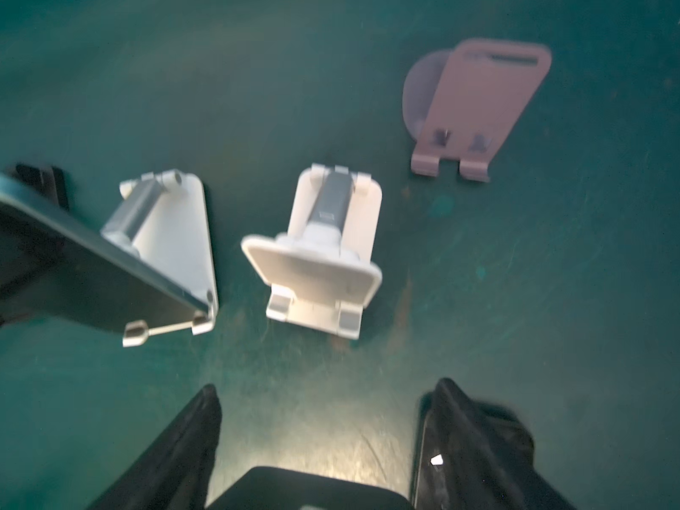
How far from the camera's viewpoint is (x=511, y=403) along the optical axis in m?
0.215

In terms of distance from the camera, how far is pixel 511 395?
21.5 centimetres

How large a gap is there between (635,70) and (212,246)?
0.356 metres

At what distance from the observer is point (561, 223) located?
0.226 meters

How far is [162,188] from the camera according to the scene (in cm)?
20.6

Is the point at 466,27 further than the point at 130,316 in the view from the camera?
Yes

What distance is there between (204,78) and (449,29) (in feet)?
0.697

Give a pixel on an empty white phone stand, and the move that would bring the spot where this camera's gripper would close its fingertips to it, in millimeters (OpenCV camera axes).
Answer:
[320,265], offset (-2, -43, 35)

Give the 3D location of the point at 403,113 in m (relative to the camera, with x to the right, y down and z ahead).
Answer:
(0.050, -0.107, 0.234)

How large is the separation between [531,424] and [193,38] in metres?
0.395

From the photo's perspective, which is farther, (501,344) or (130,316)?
(501,344)

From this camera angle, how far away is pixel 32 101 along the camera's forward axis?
0.237 meters

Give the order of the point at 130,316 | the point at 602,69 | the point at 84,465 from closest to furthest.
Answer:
the point at 130,316 → the point at 84,465 → the point at 602,69

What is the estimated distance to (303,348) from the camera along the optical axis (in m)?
0.218

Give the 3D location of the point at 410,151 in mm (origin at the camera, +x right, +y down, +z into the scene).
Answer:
(55, -78, 231)

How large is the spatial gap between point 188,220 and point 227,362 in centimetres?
10.9

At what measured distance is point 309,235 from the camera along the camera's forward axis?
0.484ft

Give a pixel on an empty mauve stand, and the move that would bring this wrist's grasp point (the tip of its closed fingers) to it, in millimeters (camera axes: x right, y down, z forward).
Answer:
(480, 111), offset (98, -135, 95)

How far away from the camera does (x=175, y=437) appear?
71mm

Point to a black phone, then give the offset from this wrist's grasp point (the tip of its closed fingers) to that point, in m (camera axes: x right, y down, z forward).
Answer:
(434, 480), offset (0.071, 0.096, 0.110)
